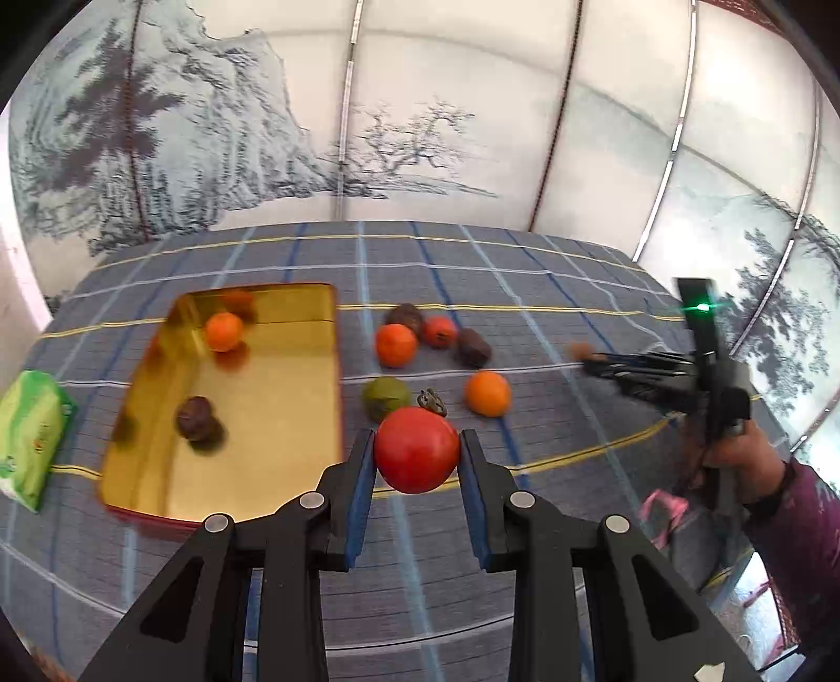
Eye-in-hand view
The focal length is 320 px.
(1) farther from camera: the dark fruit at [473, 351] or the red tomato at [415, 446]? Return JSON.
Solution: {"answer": "dark fruit"}
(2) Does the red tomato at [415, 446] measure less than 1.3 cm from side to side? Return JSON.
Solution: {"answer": false}
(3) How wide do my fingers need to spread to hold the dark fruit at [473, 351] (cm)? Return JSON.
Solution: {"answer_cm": 3.8}
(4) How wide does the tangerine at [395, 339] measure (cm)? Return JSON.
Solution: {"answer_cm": 3.7}
